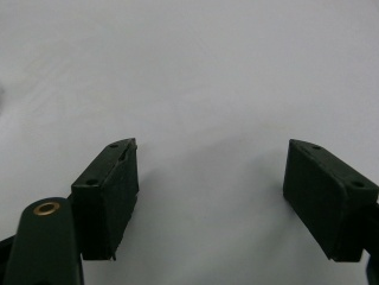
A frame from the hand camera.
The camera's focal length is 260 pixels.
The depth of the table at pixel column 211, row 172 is 124 mm.
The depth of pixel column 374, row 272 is 62 mm.
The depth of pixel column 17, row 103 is 144 mm.
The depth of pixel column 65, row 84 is 150 mm.
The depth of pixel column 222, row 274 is 103 mm.
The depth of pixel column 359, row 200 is 64 mm.
